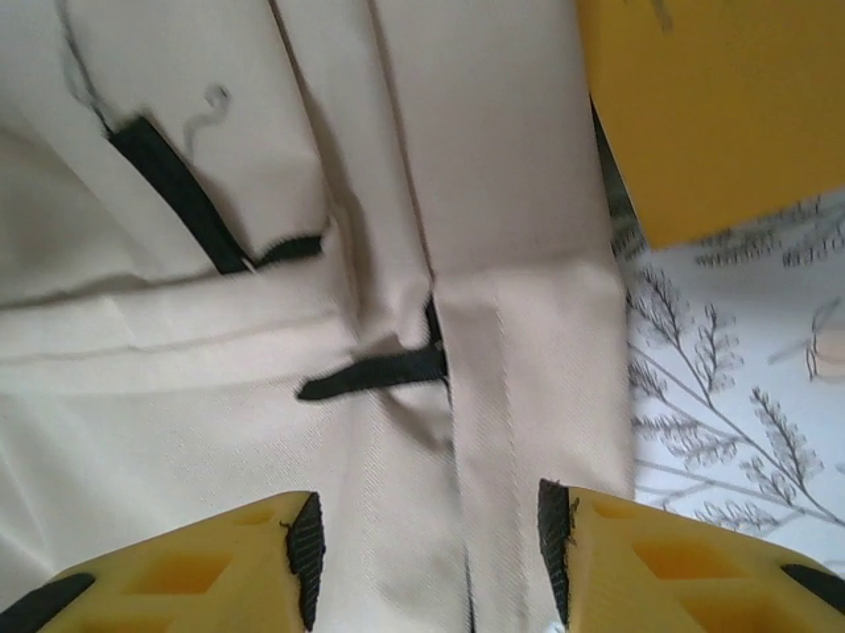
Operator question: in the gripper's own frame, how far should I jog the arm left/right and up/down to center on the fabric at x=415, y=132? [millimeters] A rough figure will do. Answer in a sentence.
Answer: Aligning the claw with the fabric at x=415, y=132 in the gripper's frame takes 3 mm to the left and 59 mm up.
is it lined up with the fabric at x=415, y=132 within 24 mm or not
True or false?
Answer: False
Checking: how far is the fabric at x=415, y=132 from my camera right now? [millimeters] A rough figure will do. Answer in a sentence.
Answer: The fabric at x=415, y=132 is at a depth of 129 mm.
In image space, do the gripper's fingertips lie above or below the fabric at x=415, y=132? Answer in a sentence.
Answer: The gripper's fingertips appear below the fabric at x=415, y=132 in the shot.
